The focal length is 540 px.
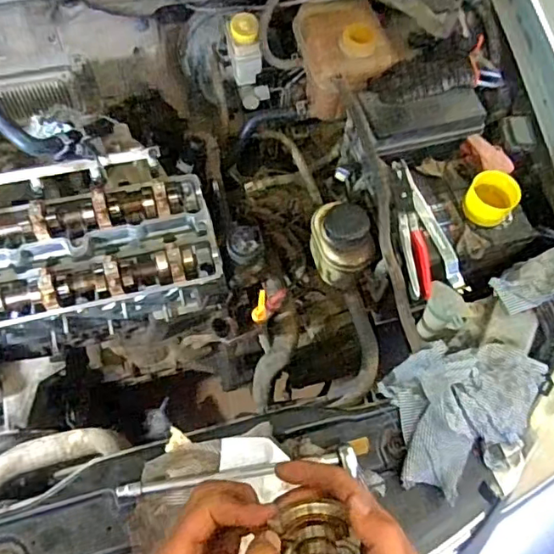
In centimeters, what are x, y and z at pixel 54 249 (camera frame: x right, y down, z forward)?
(-34.0, -4.3, 82.4)

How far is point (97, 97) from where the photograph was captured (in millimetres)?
1101

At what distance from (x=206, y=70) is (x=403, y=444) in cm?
76.1

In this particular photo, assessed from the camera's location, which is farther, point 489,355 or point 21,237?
point 21,237

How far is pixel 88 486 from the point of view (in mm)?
643

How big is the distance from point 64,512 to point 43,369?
33.9cm

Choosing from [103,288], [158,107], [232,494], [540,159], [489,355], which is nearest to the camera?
[232,494]

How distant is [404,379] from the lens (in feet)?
2.496

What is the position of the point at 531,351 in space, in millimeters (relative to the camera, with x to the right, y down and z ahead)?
(357, 105, 760)

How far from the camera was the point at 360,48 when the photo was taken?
2.855 feet

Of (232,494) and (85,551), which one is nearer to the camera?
(232,494)

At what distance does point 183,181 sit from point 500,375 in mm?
574

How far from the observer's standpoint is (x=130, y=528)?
2.066 feet

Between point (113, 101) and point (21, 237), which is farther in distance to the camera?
point (113, 101)

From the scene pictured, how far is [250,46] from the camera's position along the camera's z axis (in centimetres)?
94.4

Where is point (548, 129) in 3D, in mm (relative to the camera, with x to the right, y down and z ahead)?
(441, -239, 883)

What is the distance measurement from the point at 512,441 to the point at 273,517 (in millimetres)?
476

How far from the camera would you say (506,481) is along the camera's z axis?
28.06 inches

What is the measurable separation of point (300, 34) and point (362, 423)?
652 millimetres

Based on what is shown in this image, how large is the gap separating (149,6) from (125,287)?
51.1cm

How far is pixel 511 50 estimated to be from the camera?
941mm

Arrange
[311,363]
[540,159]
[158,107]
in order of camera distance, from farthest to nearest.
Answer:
[158,107] → [311,363] → [540,159]

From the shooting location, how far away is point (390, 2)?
36.04 inches
